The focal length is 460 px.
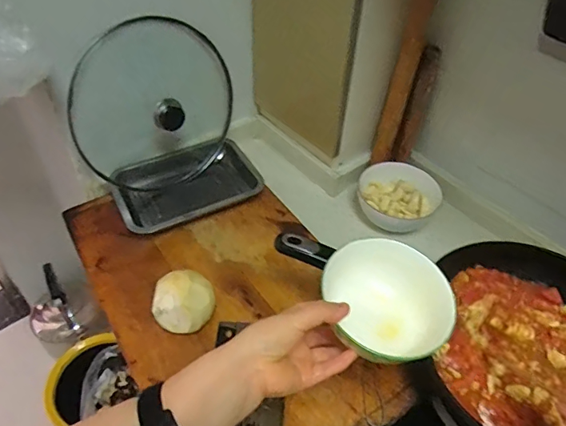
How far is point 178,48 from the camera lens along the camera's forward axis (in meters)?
0.90

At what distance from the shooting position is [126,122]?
90.2 centimetres

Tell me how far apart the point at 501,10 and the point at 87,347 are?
51.35 inches

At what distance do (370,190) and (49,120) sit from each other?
0.74m

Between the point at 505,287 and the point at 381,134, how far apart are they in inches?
14.61

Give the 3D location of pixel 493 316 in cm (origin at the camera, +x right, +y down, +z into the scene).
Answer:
(30.1, 14.8, 65.9)

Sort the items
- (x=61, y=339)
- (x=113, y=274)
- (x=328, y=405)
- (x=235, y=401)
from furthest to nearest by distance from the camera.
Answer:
(x=61, y=339) → (x=113, y=274) → (x=328, y=405) → (x=235, y=401)

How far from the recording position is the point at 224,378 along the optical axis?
1.291ft

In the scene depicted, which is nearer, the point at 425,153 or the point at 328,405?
the point at 328,405

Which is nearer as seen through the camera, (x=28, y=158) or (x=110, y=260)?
(x=110, y=260)

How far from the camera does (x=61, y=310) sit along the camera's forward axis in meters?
1.52

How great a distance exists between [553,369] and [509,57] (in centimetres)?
57.7

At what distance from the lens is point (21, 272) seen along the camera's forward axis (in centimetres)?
149.8

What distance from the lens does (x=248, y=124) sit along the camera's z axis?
1.08m

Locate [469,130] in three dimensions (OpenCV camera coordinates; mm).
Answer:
(390, -171, 965)

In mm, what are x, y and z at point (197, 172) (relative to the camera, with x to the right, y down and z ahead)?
(-176, -83, 944)

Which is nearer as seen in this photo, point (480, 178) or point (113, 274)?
point (113, 274)

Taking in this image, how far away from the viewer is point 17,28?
0.58 meters

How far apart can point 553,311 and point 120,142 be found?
31.81 inches

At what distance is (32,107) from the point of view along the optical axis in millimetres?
980

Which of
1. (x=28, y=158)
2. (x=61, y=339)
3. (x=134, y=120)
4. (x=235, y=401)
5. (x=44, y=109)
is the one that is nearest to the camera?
(x=235, y=401)

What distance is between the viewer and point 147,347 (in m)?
0.67

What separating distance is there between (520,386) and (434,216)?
0.36 metres
